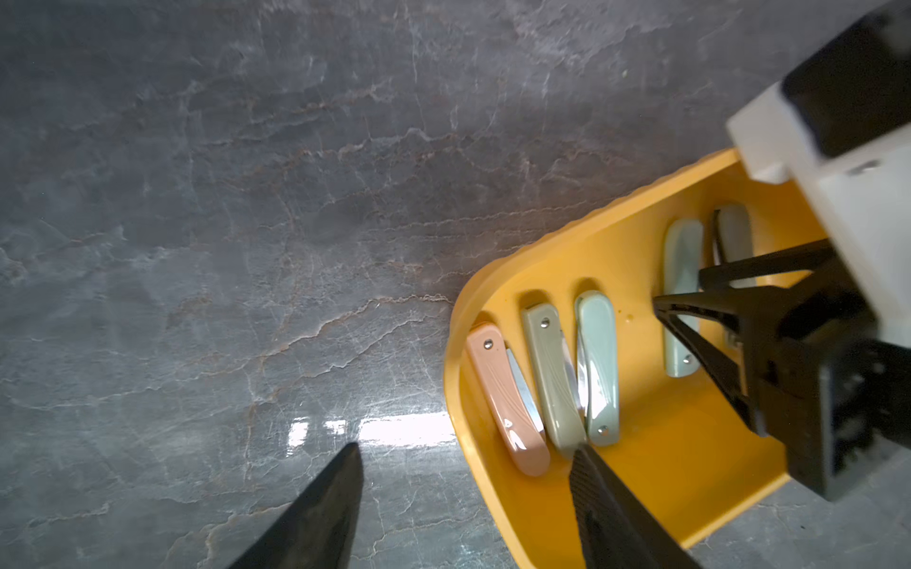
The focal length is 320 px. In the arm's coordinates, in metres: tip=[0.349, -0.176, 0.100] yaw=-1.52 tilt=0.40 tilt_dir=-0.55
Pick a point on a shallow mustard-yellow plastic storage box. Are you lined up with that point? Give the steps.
Shallow mustard-yellow plastic storage box: pixel (694, 465)
Where the gripper would land: (443, 408)
Gap right in the image ≈ 0.149 m
Gap up in the image ≈ -0.062 m
Image right, in the arm's axes = (cos(yaw), sin(yaw)) = (cos(-1.52), sin(-1.52)) = (0.051, -0.999)
Image up, in the arm's axes = (-sin(yaw), cos(yaw)) = (0.999, 0.051)
Move = gap right × image right + gap up × image up = 0.149 × (0.051, -0.999) + (-0.062) × (0.999, 0.051) = (-0.054, -0.152) m
Target = tip + move = (0.349, -0.176) + (-0.054, -0.152) = (0.295, -0.328) m
Length of the move = √((-0.054)² + (-0.152)²) = 0.161 m
Lined up (within 0.02 m)? 0.161 ≥ 0.02, so no
